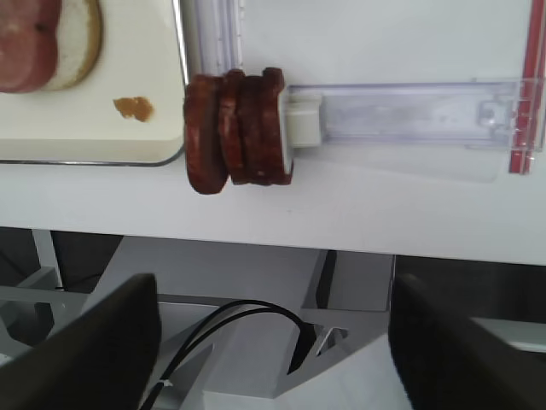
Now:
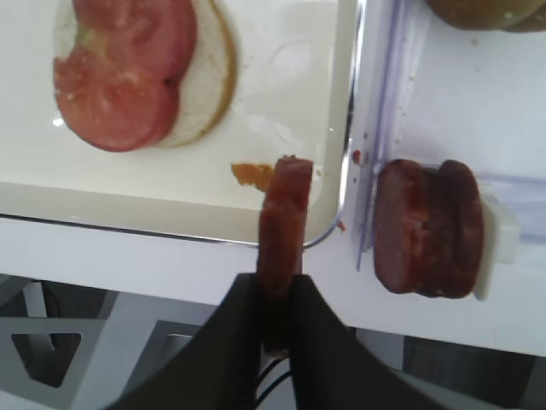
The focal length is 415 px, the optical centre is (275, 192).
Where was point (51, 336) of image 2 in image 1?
[35, 304]
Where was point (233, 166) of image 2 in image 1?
[115, 101]
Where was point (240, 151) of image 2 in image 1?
[120, 88]
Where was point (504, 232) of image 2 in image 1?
[304, 116]
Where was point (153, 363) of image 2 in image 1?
hidden
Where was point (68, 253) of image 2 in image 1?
[4, 199]
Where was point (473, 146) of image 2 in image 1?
[305, 60]
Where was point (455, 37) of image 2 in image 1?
out of view
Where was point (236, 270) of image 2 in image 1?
[140, 199]
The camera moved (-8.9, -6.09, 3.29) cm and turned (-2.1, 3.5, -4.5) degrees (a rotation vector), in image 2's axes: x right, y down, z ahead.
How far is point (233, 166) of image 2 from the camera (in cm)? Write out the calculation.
Match in image 1: (115, 101)
Lens distortion: small
Corrected for the turn = (115, 101) rotated by (2.1, -3.5, 4.5) degrees = (92, 69)
Shift in x = 92 - 233 = -141 px
Pixels from centre = 92 - 275 = -183 px
Depth = (focal length × move right - pixels from centre × move ahead) / shift = (415 × (-8.9) - (-183) × 3.29) / (-141) = (-3693.5 - (-602.07)) / (-141) = -3091.43 / (-141) = 21.9 cm
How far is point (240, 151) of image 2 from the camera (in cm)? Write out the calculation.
Match in image 1: (120, 88)
Lens distortion: small
Corrected for the turn = (120, 88) rotated by (2.1, -3.5, 4.5) degrees = (98, 56)
Shift in x = 98 - 240 = -142 px
Pixels from centre = 98 - 275 = -177 px
Depth = (focal length × move right - pixels from centre × move ahead) / shift = (415 × (-8.9) - (-177) × 3.29) / (-142) = (-3693.5 - (-582.33)) / (-142) = -3111.17 / (-142) = 21.9 cm
